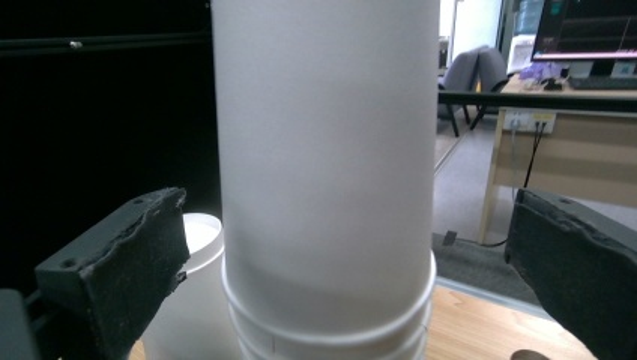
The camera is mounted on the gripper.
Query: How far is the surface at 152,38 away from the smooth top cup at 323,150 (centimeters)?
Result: 121.7 cm
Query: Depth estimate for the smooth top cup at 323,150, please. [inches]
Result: 3.5 in
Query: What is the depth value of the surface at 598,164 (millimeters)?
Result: 1240 mm
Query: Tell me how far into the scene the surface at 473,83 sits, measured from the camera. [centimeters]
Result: 317.3 cm
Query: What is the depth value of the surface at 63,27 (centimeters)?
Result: 87.7 cm
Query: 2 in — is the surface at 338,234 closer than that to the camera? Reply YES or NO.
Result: NO
